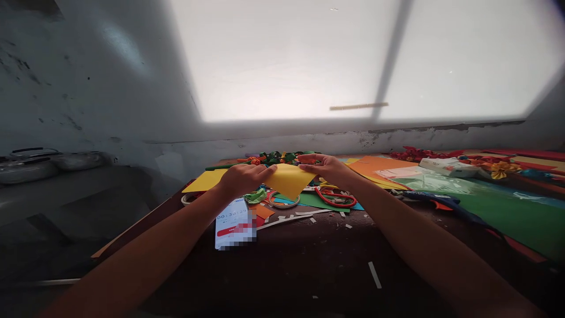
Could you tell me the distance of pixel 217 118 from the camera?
27.57 inches

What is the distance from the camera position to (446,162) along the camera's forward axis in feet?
1.575

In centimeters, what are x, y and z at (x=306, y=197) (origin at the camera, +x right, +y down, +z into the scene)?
(5.9, 14.1, 37.9)

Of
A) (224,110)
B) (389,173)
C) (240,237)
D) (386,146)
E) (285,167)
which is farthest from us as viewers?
(386,146)

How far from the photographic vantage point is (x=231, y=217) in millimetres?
303

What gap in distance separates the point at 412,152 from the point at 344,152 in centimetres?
30.7

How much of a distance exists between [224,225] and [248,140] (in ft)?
1.900

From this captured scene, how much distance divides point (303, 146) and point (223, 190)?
0.613 metres

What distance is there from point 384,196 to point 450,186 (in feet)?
0.942

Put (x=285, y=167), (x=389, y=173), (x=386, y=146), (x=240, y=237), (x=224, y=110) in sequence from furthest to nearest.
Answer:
(x=386, y=146)
(x=224, y=110)
(x=389, y=173)
(x=285, y=167)
(x=240, y=237)

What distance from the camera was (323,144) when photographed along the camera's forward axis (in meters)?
0.815

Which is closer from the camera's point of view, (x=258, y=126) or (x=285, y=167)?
(x=285, y=167)

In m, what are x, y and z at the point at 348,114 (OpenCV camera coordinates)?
(0.335, -0.304, 0.724)

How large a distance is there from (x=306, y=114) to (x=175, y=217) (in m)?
0.718

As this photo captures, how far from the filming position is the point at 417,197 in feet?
1.117

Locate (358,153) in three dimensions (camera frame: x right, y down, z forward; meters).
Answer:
(0.448, -0.040, 0.846)

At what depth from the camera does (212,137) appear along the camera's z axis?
73.7cm

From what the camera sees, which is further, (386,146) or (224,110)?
(386,146)

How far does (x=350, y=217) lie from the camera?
0.979 ft

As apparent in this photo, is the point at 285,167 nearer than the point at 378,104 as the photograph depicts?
Yes

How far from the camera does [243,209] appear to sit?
1.078 ft

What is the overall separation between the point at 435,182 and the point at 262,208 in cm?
48.1

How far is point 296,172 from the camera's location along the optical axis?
30.8cm
